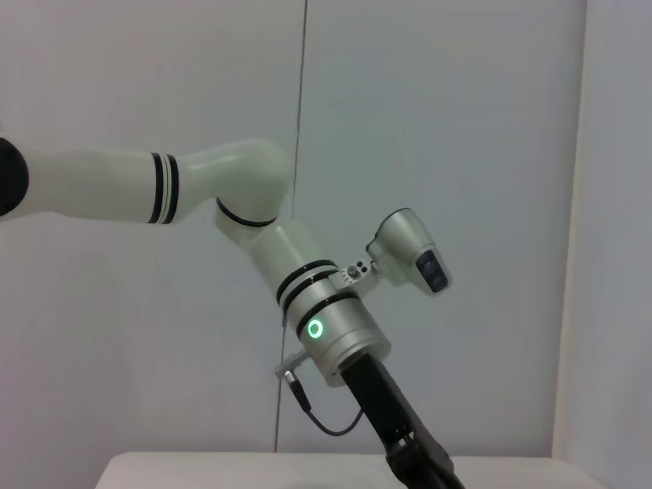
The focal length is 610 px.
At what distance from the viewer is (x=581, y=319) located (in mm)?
810

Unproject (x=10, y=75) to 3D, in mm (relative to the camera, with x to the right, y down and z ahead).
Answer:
(-375, -198, 724)

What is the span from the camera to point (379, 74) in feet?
2.615

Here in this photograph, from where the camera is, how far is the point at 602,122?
0.798 m

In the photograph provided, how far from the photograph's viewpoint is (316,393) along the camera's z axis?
2.631ft

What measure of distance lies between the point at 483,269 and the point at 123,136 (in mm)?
491

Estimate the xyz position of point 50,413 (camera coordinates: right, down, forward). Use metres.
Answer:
(-0.338, 0.200, 0.745)

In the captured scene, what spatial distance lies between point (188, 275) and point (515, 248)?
1.423 ft

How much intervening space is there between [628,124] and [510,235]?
19.5cm

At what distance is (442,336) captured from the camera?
82.6cm

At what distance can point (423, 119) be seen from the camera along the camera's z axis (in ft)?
2.656

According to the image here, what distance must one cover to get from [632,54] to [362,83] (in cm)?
32.7

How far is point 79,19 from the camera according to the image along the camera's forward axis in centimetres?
73.4

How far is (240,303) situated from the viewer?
30.76 inches

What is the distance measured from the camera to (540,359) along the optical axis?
84.8 cm

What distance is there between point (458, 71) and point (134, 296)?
504mm

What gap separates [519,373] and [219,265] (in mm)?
428

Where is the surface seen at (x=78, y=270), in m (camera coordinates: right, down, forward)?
(-0.305, 0.029, 0.747)
